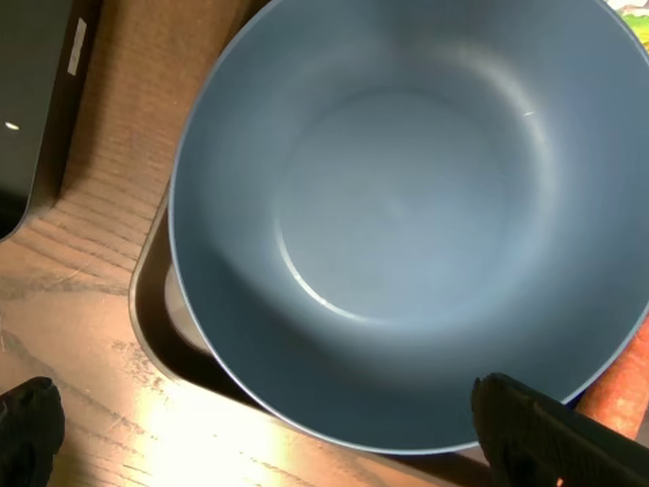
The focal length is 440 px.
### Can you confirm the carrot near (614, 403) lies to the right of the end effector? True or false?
True

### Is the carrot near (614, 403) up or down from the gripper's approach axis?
down

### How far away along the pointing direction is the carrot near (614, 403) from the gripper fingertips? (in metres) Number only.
0.089

